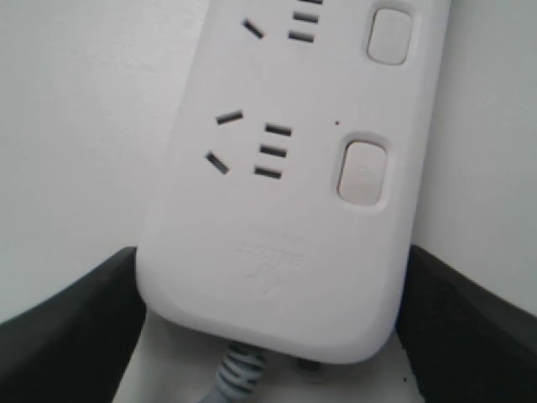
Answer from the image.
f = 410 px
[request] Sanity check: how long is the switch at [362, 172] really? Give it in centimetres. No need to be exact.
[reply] Roughly 2 cm
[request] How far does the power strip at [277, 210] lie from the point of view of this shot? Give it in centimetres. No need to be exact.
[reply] Roughly 11 cm
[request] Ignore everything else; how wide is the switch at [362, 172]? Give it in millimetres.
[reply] Roughly 12 mm
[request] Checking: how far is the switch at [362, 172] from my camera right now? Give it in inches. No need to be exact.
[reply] Roughly 4 in
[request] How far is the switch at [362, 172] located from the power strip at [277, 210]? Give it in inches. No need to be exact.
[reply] Roughly 1 in
